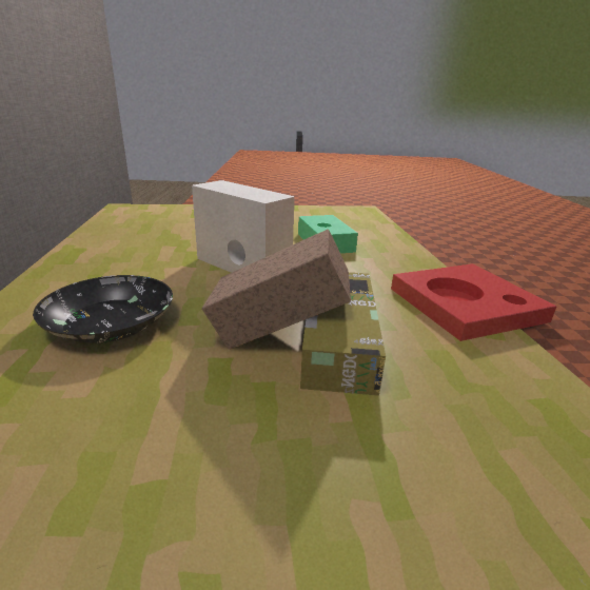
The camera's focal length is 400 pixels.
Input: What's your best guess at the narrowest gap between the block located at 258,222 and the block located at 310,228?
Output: 2.2 inches
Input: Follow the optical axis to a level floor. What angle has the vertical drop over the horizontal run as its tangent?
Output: 27°
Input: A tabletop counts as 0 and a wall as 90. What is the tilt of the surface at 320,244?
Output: 29°
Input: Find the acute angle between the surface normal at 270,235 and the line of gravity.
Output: 90°
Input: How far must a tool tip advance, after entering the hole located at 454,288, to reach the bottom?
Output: 0.4 inches
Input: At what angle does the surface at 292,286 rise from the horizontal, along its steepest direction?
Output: 90°
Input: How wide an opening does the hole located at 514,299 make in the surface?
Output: 0.7 inches
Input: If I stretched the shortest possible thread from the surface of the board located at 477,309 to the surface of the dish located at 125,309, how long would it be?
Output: 7.0 inches
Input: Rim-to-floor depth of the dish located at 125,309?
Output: 0.6 inches
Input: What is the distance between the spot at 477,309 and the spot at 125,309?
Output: 9.9 inches
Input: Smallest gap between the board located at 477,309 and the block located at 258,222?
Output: 3.5 inches
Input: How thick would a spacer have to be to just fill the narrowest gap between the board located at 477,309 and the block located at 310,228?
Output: 3.5 inches
